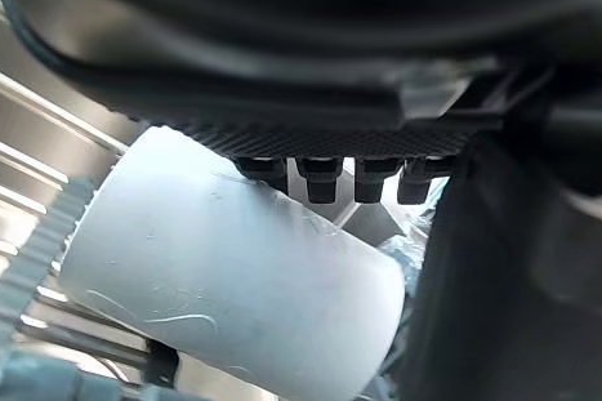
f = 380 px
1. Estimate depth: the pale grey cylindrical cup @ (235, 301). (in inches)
4.5 inches
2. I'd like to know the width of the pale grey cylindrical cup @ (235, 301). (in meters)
0.056 meters
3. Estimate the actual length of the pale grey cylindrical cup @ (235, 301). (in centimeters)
9.9 centimeters
